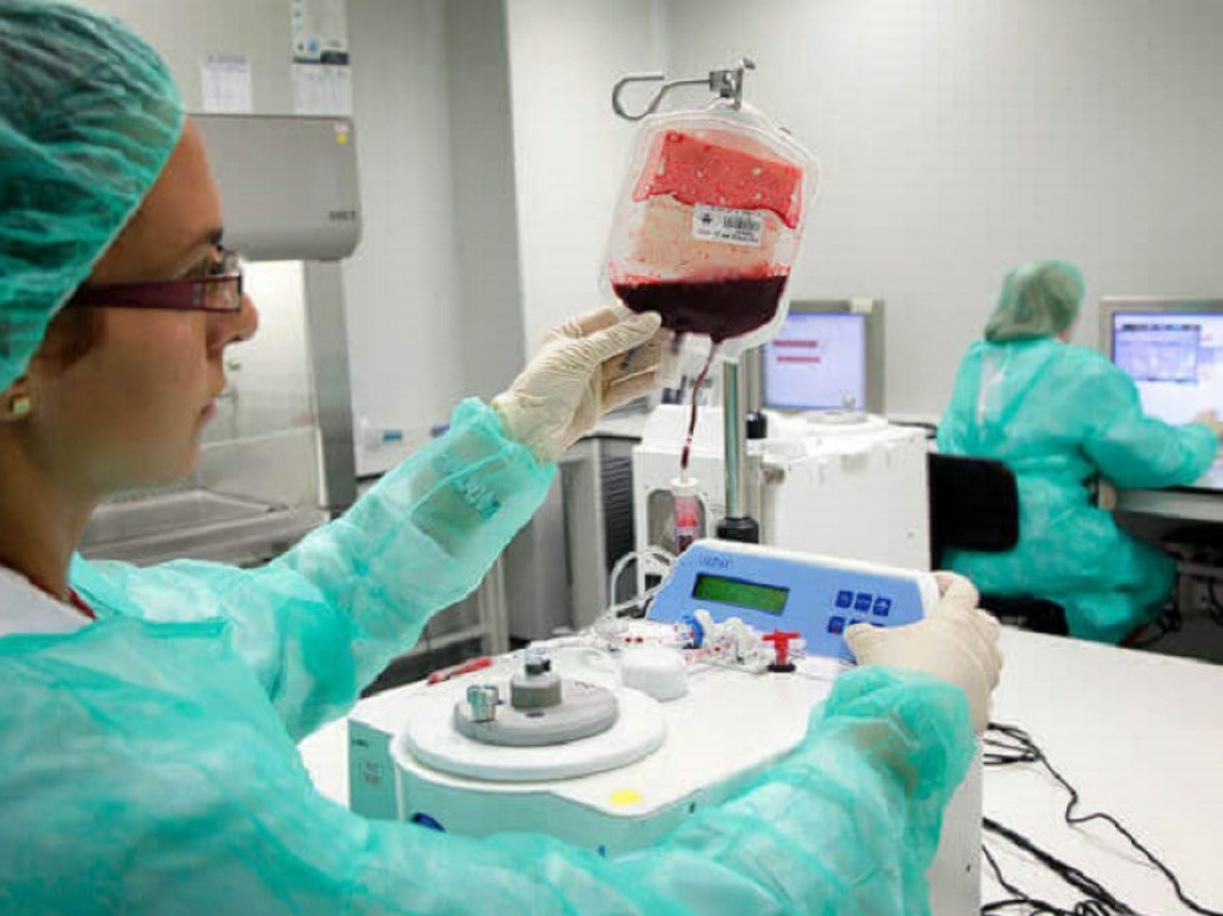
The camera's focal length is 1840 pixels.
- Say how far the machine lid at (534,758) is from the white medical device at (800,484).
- approx. 0.97m
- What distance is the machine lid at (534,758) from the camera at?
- approx. 1.28m
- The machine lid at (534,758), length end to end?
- approx. 0.18m
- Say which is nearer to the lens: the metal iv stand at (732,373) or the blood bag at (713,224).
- the blood bag
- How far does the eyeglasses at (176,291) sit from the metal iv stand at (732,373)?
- approx. 0.87m
